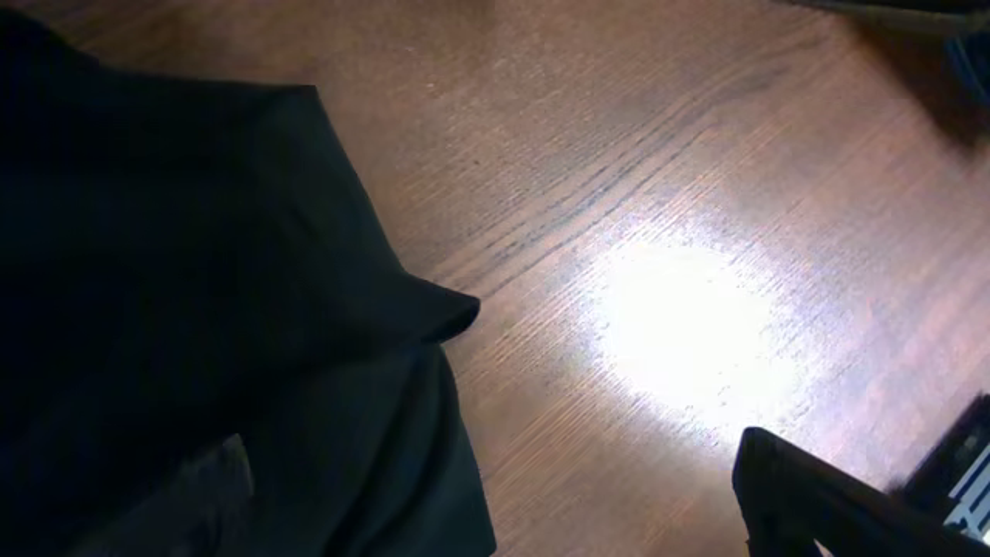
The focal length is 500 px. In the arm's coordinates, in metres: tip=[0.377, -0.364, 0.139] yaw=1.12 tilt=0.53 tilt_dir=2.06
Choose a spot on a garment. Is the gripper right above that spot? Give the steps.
Garment: at (218, 316)
Going straight down, the gripper lands at: (394, 343)
Offset right in the image ≈ -0.071 m
Offset up in the image ≈ 0.013 m
Image right, in the arm's axes = (cos(yaw), sin(yaw)) = (cos(1.12), sin(1.12)) = (0.436, 0.900)
Image up, in the arm's axes = (-sin(yaw), cos(yaw)) = (-0.900, 0.436)
Move = offset right * image right + offset up * image up = -0.071 * (0.436, 0.900) + 0.013 * (-0.900, 0.436) = (-0.043, -0.058) m
Goal = tip + move = (0.377, -0.364) + (-0.043, -0.058) = (0.334, -0.422) m
Distance to move = sqrt((-0.043)^2 + (-0.058)^2) = 0.072 m
Lined up (within 0.02 m)? 0.072 >= 0.02, so no
